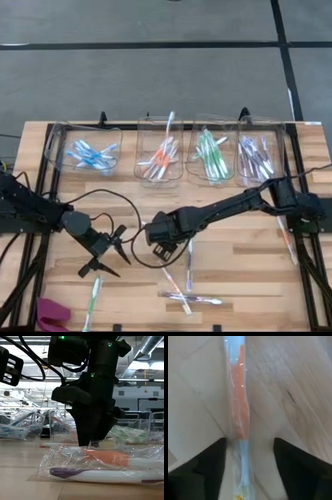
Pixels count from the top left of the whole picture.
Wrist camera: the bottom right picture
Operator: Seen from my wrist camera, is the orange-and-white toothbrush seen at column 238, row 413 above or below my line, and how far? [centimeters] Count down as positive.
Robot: -3.1
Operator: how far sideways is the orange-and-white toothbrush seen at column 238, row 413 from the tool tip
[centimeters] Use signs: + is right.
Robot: -1.0
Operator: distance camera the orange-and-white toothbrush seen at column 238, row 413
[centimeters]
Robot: 7.7
